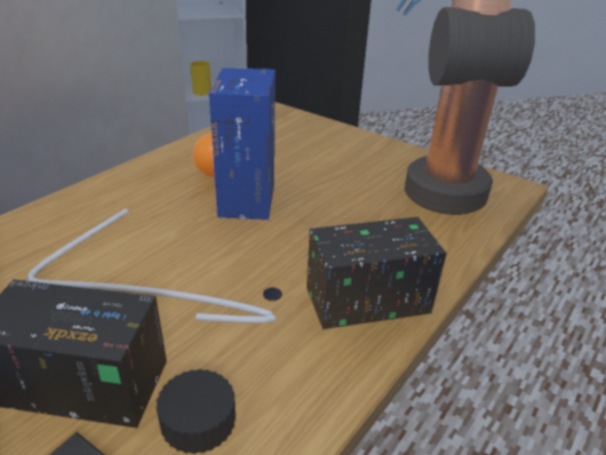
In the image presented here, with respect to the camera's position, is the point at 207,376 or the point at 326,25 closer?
the point at 207,376

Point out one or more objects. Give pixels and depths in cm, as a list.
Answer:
- box (69, 351): 35.8 cm
- cap (196, 410): 38.3 cm

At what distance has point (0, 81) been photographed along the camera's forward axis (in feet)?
2.699

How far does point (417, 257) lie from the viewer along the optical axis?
0.472 m

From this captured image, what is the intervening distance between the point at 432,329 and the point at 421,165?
0.280 metres

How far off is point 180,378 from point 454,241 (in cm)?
36.8

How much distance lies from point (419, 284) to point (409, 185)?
0.232 metres

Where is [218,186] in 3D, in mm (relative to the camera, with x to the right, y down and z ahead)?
(-101, -49, 625)

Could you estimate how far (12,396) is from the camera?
39.4cm

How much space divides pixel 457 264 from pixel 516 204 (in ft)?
0.573

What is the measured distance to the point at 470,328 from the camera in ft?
5.744

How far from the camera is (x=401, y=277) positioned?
1.577ft

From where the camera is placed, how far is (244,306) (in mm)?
508

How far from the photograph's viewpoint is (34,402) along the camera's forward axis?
39.5 centimetres

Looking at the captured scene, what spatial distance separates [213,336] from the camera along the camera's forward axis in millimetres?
482

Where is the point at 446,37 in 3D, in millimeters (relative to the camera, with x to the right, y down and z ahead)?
(156, -207, 580)

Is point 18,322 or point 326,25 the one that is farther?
point 326,25
